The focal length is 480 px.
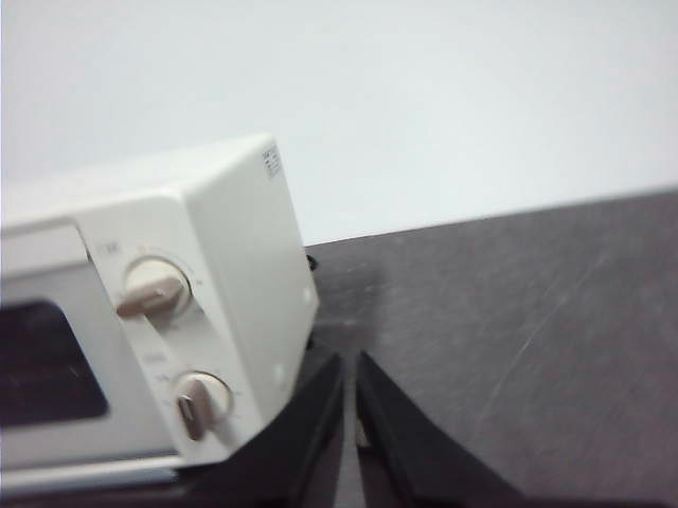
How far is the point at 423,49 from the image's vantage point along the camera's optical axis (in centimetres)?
65.6

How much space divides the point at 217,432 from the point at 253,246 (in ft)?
0.402

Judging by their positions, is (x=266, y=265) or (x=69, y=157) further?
(x=69, y=157)

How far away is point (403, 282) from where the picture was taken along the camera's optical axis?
0.568 metres

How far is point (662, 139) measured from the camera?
0.671 meters

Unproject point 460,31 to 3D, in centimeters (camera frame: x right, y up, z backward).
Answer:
(15.2, 29.8, -64.5)

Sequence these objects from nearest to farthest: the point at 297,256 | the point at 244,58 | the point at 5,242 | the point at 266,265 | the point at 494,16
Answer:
the point at 5,242 < the point at 266,265 < the point at 297,256 < the point at 494,16 < the point at 244,58

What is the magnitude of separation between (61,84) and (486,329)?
69.3cm

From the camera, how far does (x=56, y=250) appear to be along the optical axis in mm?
265

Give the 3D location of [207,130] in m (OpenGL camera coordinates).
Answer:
(-0.211, 0.184, -0.720)

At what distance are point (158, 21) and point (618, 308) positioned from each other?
672mm

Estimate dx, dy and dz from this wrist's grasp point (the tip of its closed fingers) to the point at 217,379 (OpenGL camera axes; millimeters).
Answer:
(-79, -47, -164)

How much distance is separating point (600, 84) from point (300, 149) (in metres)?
0.427

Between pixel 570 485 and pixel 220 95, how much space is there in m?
0.640

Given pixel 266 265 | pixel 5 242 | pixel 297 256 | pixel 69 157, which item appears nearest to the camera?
pixel 5 242

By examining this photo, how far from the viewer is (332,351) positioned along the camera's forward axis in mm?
459

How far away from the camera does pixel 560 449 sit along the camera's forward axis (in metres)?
0.299

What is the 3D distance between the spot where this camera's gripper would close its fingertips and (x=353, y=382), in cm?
29.5

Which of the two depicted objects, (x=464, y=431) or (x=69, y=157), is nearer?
(x=464, y=431)

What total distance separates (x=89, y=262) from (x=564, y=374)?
332 millimetres

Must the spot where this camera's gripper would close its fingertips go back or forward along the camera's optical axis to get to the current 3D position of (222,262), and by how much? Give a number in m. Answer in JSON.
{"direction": "forward", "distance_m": 0.155}

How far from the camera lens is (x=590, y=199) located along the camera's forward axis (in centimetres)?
69.9

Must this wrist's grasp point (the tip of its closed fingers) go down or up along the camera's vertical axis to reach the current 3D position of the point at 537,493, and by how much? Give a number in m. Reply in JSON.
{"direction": "down", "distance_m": 0.108}

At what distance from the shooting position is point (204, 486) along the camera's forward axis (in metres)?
0.067

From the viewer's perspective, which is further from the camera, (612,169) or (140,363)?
(612,169)

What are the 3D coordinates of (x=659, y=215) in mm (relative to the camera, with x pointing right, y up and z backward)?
(386, 46, -593)

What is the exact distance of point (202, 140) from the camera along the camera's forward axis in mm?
726
